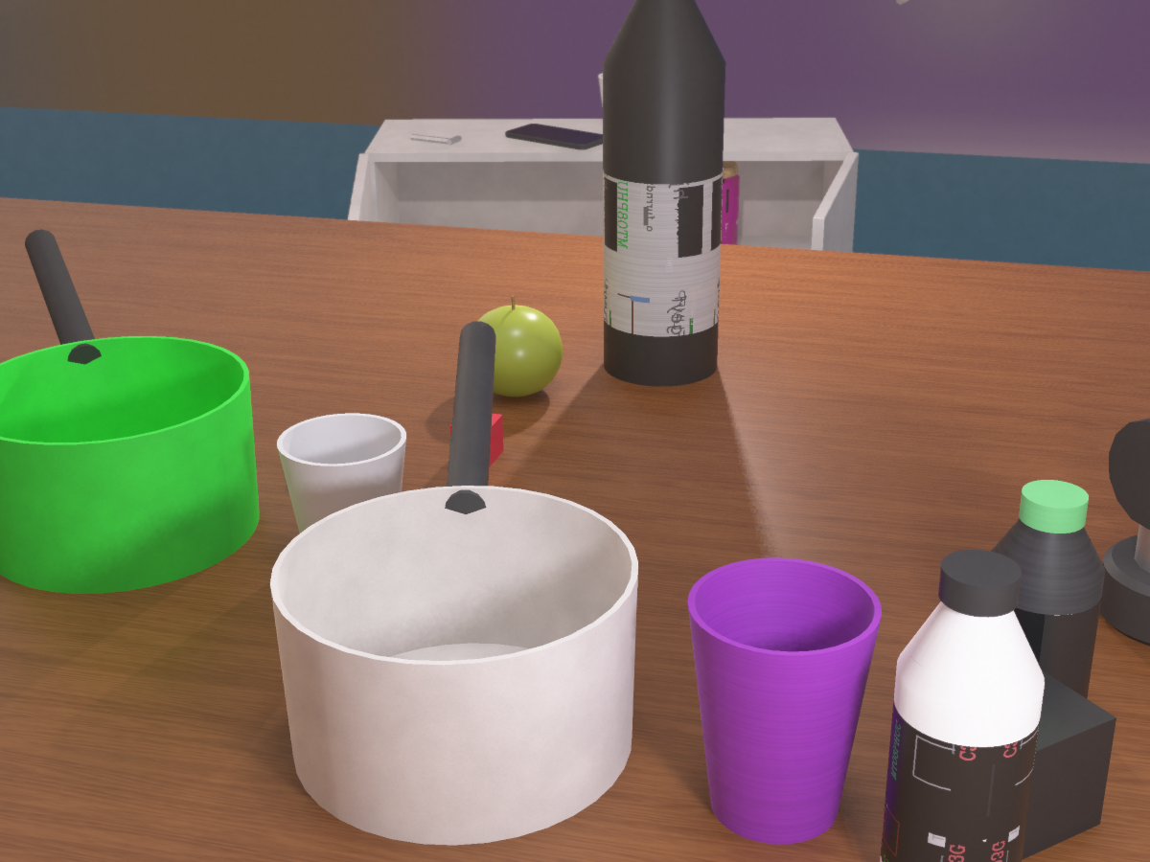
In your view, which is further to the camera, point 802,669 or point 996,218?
point 996,218

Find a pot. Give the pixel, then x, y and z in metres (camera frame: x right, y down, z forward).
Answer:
[126,484], at (-0.250, 0.030, 0.875)

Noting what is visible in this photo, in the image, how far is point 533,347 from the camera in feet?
3.683

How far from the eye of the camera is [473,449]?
0.834 metres

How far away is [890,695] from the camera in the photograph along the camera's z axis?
79.5 cm

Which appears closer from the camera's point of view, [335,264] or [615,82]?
[615,82]

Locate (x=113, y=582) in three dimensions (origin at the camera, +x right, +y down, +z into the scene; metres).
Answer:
(-0.264, 0.087, 0.898)

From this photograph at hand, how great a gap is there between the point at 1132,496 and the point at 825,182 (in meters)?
1.630

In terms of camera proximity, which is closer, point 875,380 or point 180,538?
point 180,538

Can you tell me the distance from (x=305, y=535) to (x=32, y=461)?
0.665 ft

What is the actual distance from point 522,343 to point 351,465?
27.9cm

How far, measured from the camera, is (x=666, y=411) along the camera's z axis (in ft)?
3.713

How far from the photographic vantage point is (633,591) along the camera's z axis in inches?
27.99

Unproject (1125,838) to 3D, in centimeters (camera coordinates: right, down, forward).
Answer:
(24.3, 18.0, 69.1)

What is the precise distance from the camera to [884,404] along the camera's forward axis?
113.9 cm

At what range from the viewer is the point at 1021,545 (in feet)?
2.397

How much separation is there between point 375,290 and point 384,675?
768mm

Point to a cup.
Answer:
(780, 697)

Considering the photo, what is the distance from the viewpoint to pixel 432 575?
32.26 inches
